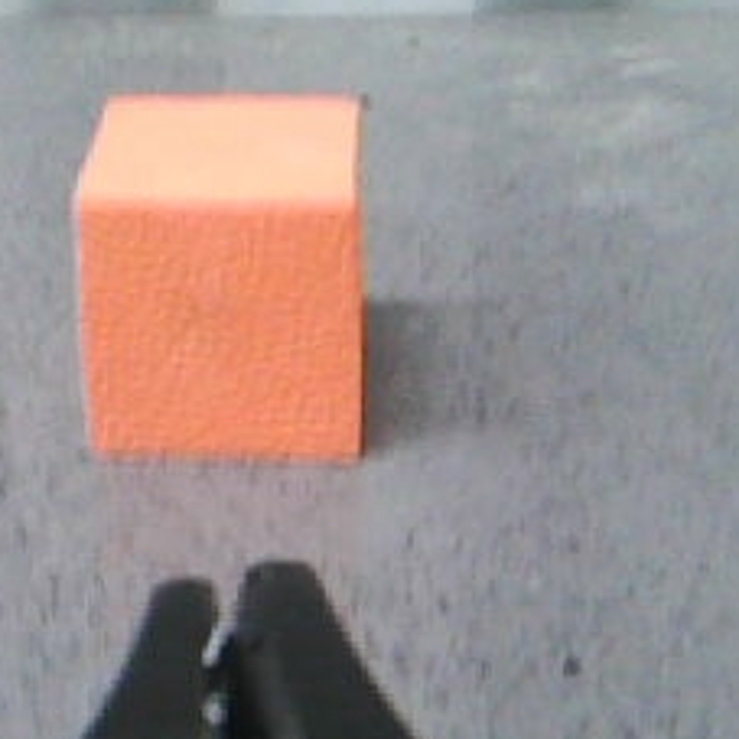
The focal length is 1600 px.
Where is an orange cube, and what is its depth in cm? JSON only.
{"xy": [219, 203], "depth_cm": 32.3}
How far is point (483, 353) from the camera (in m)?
0.39
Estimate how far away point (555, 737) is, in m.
0.26
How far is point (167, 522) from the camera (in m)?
0.33
